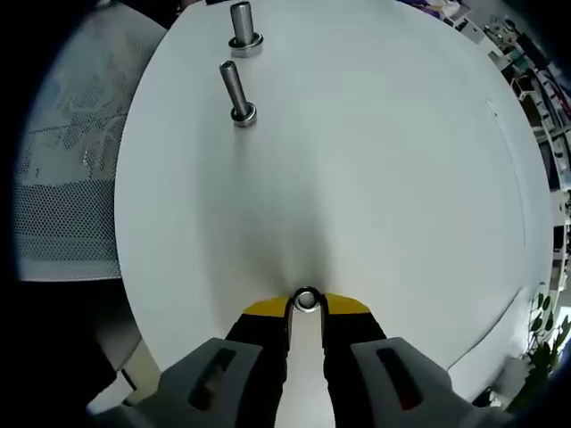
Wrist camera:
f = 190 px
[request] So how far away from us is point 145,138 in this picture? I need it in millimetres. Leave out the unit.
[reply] 132
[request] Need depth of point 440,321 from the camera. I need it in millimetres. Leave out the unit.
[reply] 125
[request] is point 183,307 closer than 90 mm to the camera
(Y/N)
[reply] N
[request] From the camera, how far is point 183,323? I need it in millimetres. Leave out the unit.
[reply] 117
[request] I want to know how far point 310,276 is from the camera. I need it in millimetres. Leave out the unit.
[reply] 127
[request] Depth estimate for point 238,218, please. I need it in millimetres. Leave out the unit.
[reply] 128
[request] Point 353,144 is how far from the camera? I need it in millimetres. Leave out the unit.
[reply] 137
